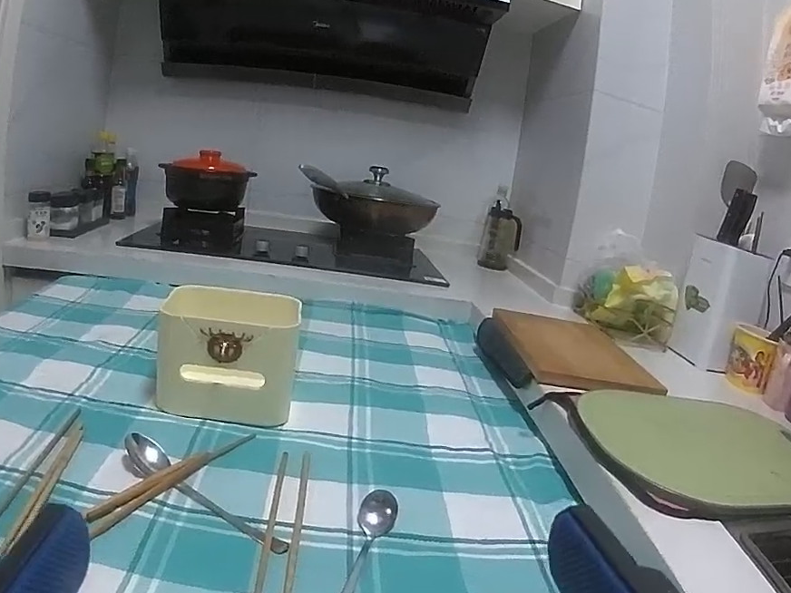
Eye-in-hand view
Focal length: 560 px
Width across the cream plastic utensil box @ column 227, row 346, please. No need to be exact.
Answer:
16 centimetres
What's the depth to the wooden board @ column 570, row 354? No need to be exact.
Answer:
79 centimetres
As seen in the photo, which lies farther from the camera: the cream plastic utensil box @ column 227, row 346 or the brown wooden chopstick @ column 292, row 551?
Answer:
the cream plastic utensil box
